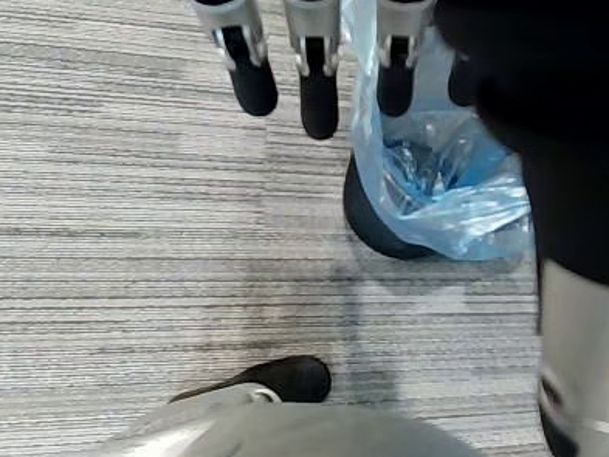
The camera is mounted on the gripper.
| the point at (251,92) range from camera | 16.1 cm |
| the point at (44,143) range from camera | 57.7 cm |
| the point at (426,341) range from camera | 56.7 cm |
| the point at (73,3) range from camera | 62.1 cm |
| the point at (555,408) range from camera | 6.6 cm |
| the point at (50,243) range from camera | 55.1 cm |
| the point at (163,322) range from camera | 54.3 cm |
